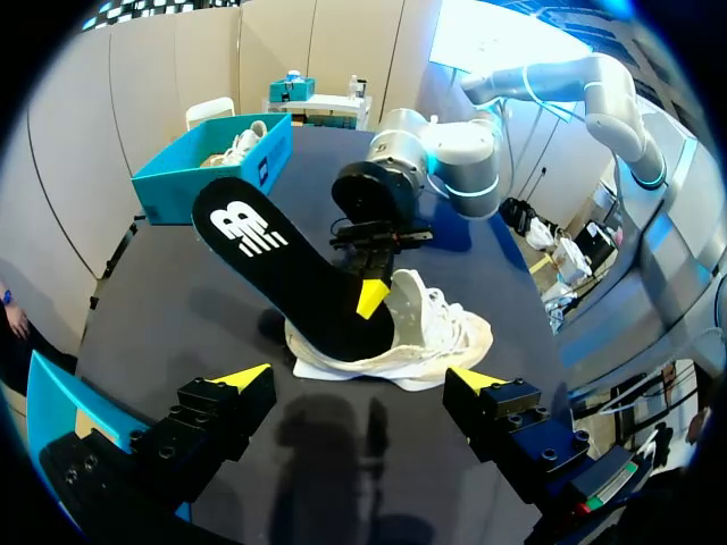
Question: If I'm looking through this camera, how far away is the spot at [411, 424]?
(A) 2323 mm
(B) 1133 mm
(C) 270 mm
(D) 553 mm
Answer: (C)

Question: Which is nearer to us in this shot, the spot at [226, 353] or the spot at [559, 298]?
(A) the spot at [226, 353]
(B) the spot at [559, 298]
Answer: (A)

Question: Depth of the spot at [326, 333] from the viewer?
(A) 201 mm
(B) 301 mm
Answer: (A)

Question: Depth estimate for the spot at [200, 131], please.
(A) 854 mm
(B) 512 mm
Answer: (B)

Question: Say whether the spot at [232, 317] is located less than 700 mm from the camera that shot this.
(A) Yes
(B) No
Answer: (A)

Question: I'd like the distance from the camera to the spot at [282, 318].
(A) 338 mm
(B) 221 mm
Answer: (A)

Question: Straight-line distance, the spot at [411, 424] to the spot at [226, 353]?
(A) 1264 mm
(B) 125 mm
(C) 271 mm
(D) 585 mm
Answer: (C)

